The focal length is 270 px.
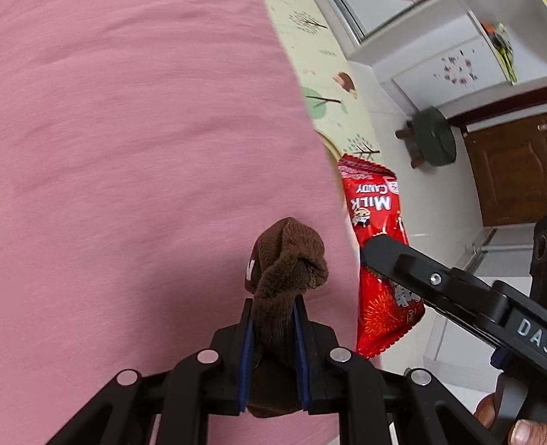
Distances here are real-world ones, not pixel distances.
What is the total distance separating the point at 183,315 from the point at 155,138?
0.490ft

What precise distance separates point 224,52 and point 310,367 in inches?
11.84

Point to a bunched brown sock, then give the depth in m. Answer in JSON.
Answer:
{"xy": [285, 263], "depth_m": 0.107}

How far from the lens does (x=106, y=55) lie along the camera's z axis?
0.183 m

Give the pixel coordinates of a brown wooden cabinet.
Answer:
(539,160)

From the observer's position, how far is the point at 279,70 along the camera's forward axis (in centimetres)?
28.8

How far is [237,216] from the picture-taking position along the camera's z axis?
23.1 cm

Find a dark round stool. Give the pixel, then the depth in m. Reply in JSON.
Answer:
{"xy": [432, 136], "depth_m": 1.095}

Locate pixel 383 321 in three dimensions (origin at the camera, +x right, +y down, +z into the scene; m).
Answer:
(0.068, 0.060, 0.145)

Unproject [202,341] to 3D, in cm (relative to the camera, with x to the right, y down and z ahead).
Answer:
(-5.9, 9.8, 19.9)

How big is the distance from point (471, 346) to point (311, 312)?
141.4 centimetres

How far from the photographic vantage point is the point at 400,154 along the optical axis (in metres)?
1.277

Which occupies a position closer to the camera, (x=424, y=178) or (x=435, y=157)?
(x=435, y=157)

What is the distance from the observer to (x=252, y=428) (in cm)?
20.3

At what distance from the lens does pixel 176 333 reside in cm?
19.0

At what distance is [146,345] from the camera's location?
6.94 inches

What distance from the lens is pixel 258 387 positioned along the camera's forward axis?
0.316 feet

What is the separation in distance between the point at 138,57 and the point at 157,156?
0.113 metres
